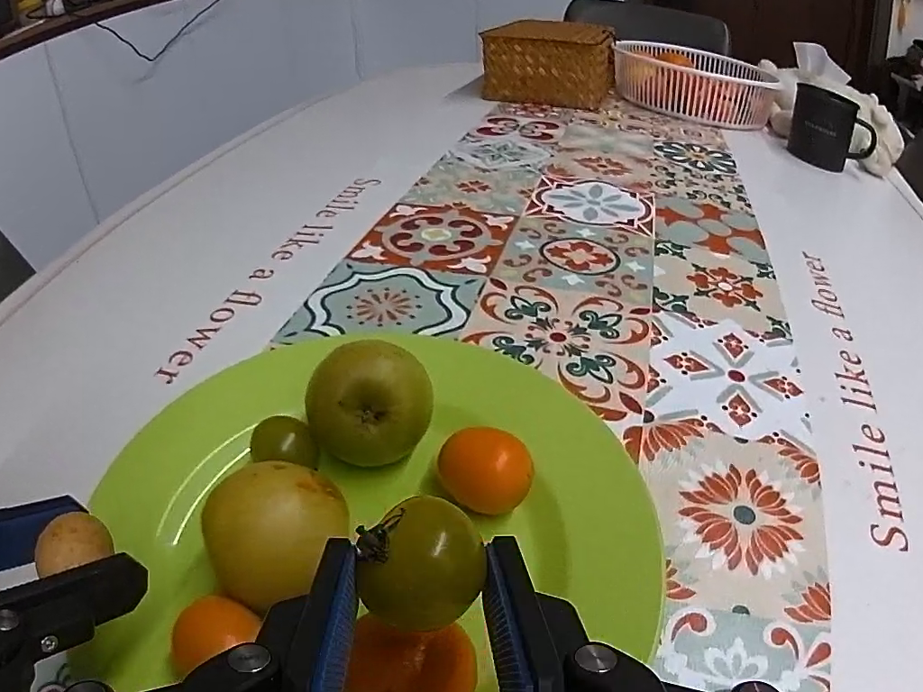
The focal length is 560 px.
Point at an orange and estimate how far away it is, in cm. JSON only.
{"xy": [412, 675], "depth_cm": 13.1}
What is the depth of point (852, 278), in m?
0.325
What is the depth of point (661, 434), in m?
0.234
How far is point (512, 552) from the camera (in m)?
0.110
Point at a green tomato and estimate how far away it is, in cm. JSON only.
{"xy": [424, 573], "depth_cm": 10.6}
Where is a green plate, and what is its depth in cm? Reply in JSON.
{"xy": [602, 495], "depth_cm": 19.2}
